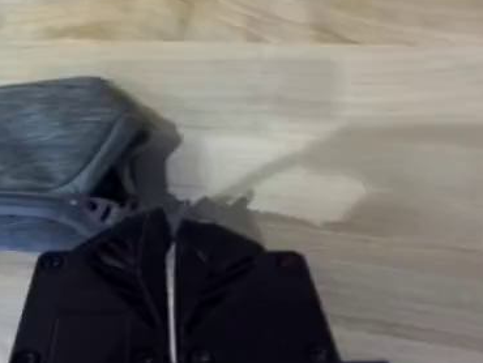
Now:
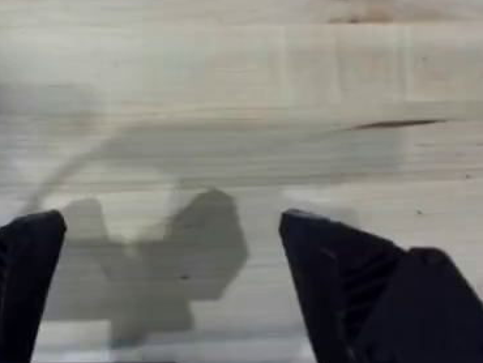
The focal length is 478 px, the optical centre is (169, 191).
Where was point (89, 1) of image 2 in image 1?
[307, 105]
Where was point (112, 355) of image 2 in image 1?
out of view
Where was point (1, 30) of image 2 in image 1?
[209, 129]
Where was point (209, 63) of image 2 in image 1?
[446, 190]
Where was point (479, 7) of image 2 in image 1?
out of view
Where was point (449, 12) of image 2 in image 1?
out of view
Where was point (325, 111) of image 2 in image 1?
out of view
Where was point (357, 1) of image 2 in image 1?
out of view
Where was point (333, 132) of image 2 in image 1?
out of view
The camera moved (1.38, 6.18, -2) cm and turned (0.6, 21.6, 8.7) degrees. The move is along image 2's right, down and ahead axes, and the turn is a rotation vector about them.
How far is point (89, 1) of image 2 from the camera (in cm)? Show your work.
Match in image 1: (307, 105)
Lens distortion: small
With the camera's turn undone = (307, 105) rotated by (-0.6, -21.6, -8.7) degrees = (110, 107)
Shift in y = 107 - 1 = 106 px
Pixels from centre = 107 - 191 = -84 px
Depth = (focal length * move down - pixels from centre * move ahead) / shift = (478 * 6.18 - (-84) * (-2)) / 106 = (2954.04 - 168) / 106 = 2786.04 / 106 = 26.3 cm
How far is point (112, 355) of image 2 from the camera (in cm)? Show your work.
Match in image 1: out of view, so can't triangulate
Estimated depth: about 27.0 cm
